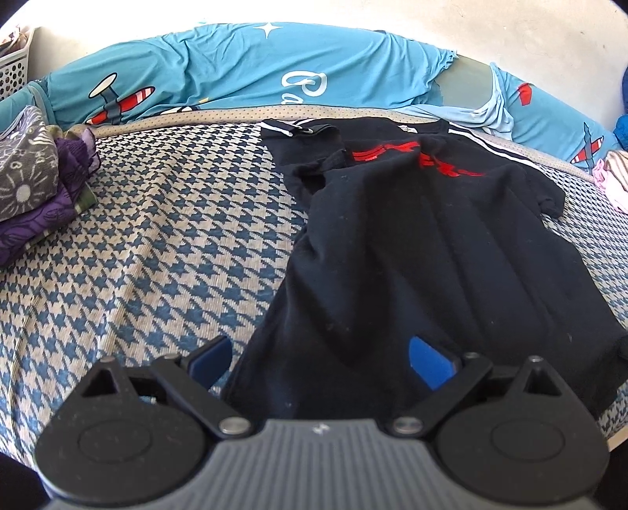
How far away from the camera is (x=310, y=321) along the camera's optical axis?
170mm

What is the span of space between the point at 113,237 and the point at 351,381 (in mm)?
252

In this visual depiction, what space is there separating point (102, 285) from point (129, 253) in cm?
3.8

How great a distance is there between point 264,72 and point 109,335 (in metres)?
0.46

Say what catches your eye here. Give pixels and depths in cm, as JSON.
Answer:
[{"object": "black T-shirt", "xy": [412, 235], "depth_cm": 24.5}, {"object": "bed", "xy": [149, 243], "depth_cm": 22.2}, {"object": "blue quilt", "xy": [235, 66], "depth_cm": 39.6}]

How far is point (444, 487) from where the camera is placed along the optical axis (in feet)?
0.14

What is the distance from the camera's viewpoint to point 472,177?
0.33 m

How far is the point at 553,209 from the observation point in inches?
12.91

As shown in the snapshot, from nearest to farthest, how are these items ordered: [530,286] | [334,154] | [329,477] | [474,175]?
[329,477] < [530,286] < [334,154] < [474,175]

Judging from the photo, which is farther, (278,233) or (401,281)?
(278,233)

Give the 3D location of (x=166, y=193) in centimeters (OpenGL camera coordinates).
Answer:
(-16.6, 8.3, -27.6)

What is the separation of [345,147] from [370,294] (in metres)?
0.19

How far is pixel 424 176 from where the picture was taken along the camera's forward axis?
1.025 ft

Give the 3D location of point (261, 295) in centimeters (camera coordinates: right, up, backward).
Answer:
(-4.3, -1.8, -21.0)

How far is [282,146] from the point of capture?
0.32m

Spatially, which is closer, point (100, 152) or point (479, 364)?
point (479, 364)

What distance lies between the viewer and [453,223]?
0.871 ft

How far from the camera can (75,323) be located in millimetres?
163
